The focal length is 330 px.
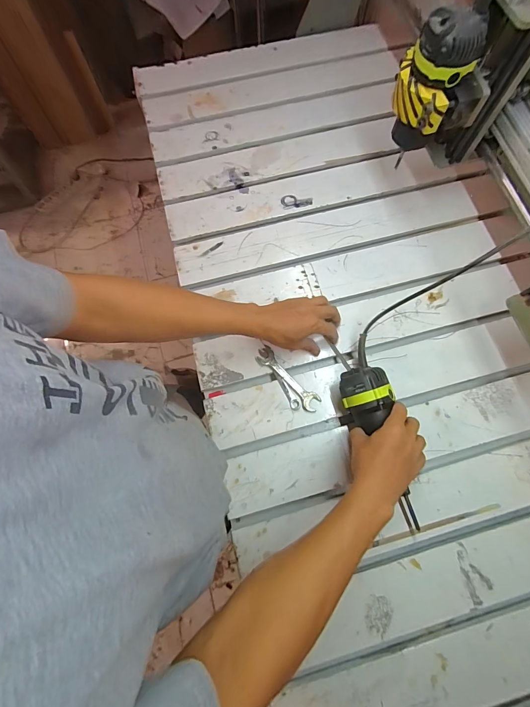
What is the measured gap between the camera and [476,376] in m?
0.572

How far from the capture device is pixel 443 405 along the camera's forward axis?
0.559 m

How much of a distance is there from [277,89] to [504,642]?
110.3cm

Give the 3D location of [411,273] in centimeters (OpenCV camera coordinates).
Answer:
(28.3, -15.5, 61.5)

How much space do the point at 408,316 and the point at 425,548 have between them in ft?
1.233

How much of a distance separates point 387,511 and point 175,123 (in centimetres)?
85.2

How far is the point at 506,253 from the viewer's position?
0.623m

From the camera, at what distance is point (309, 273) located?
629 millimetres

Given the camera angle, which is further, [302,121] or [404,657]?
[302,121]

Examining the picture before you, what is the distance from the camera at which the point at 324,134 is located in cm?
70.8

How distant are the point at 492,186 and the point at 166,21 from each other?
164.7cm

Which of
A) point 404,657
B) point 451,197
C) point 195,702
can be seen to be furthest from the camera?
point 451,197

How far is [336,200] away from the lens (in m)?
0.666

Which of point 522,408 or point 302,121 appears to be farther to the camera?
point 302,121

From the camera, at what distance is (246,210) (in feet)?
2.201

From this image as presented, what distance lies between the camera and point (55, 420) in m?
0.226

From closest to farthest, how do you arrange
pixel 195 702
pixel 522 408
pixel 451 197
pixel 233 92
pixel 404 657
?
pixel 195 702 → pixel 404 657 → pixel 522 408 → pixel 451 197 → pixel 233 92

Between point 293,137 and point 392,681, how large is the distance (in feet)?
3.168

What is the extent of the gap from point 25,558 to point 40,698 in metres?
0.057

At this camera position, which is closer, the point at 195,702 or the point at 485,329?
the point at 195,702

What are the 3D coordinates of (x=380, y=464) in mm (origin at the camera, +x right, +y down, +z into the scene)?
(144, 134, 410)

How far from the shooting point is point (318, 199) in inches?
26.24

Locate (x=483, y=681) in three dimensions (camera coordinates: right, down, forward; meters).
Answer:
(0.301, 0.447, 0.468)
